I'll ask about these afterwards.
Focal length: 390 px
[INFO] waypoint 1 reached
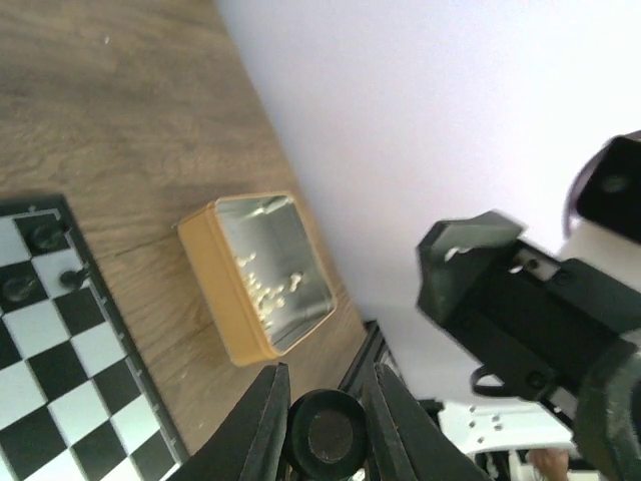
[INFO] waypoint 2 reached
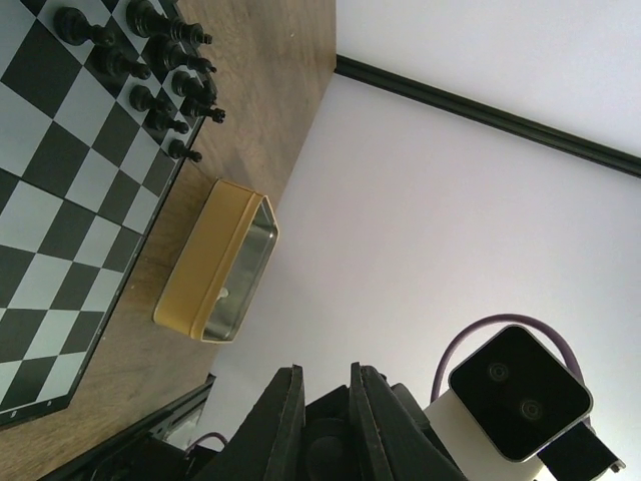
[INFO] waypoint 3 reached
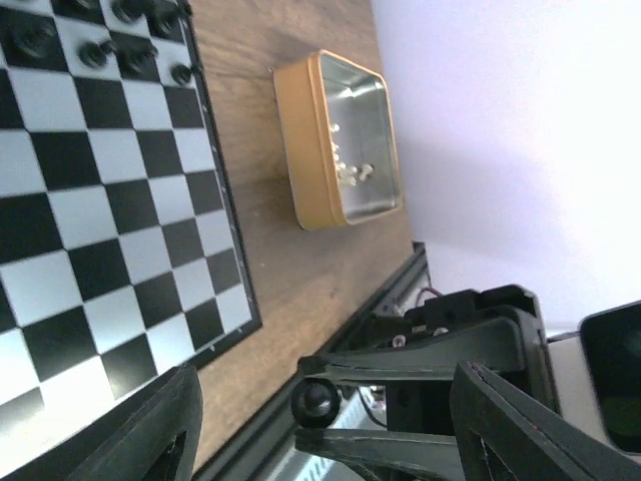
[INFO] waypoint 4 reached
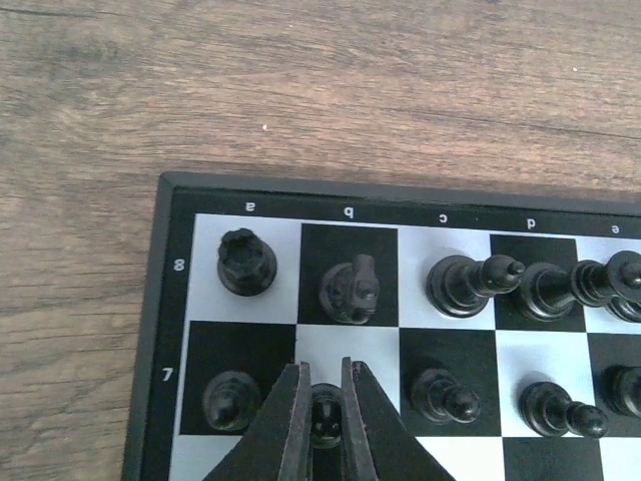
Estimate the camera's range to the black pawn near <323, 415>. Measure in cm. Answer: That's 10cm.
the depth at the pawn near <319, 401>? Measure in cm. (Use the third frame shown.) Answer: Estimated at 12cm.
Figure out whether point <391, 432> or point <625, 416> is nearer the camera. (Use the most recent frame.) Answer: point <391, 432>
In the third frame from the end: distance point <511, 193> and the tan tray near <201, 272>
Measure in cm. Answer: Straight line: 70cm.
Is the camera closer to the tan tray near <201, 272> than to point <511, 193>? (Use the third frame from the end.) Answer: Yes
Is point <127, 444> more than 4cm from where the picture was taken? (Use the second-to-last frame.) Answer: Yes
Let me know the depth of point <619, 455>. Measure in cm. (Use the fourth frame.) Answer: Roughly 12cm.
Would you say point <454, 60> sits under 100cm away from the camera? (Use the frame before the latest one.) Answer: Yes
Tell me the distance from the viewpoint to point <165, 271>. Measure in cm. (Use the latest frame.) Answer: Estimated at 12cm.
